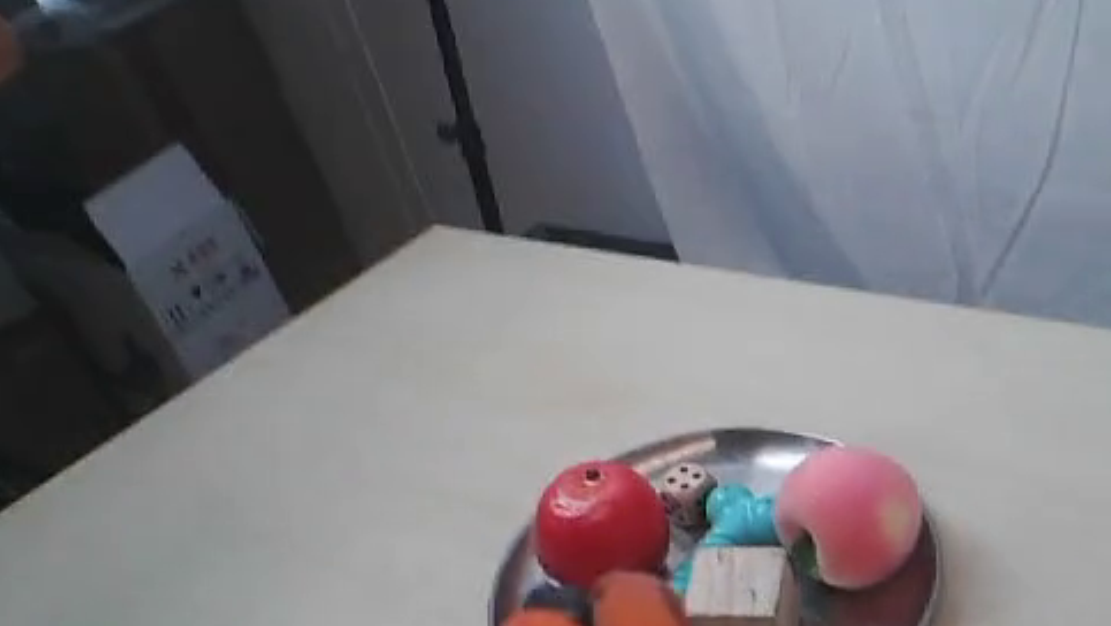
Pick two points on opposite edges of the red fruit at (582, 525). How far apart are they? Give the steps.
True size ≈ 7.9 cm
Edge pixels: (534, 536), (665, 507)
Size in the image = √((665 - 534)² + (536 - 507)²) = 134 px
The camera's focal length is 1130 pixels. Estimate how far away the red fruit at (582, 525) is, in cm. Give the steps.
Depth = focal length × true size / size in the image = 1130 × 7.9 / 134 = 66.6 cm
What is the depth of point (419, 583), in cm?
74.8
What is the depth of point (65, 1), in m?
2.105
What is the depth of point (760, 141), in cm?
110.5
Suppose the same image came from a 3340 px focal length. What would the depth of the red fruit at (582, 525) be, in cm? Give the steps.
Depth = focal length × true size / size in the image = 3340 × 7.9 / 134 = 196.9 cm
